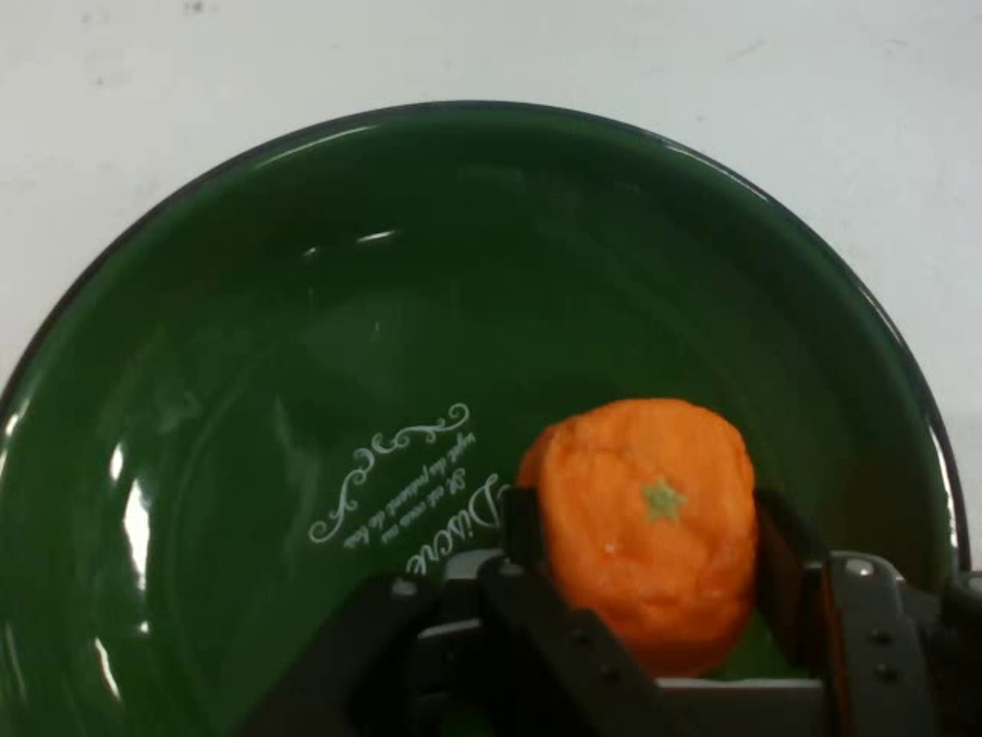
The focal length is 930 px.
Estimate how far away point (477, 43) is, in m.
0.303
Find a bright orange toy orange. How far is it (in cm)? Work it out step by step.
Pixel: (652, 530)
Edge pixels: (609, 402), (705, 671)
Span in pixels = √((705 - 609)² + (671 - 402)²) = 286 px
Actual span ≈ 5.3 cm
Distance = focal length · actual span / span in pixels = 930 · 5.3 / 286 = 17.2 cm
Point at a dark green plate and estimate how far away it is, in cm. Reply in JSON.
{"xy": [232, 386], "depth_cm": 24.7}
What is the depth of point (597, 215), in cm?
25.8
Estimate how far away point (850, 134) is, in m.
0.285
